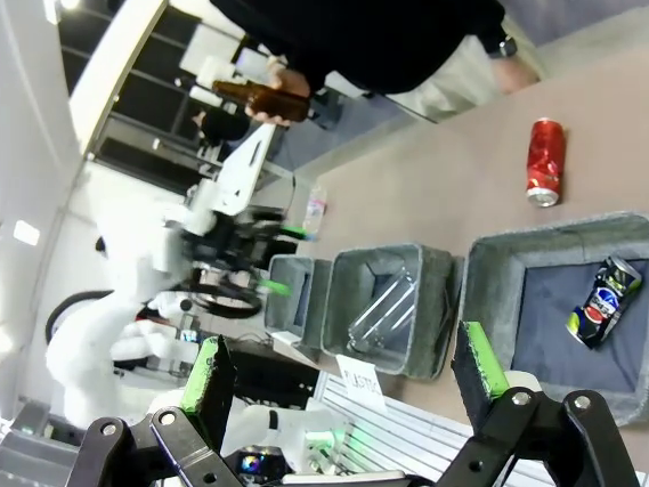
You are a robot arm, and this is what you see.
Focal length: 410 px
Q: Figure out whether the basket near (501, 292) or the point at (69, 130) is nearer the camera.
A: That's the basket near (501, 292).
Q: Figure out whether the point at (484, 202) or the point at (609, 62) is nearer the camera.
A: That's the point at (609, 62).
Q: Figure out whether the point at (21, 72) or the point at (130, 6) is nearer the camera.
A: That's the point at (21, 72).
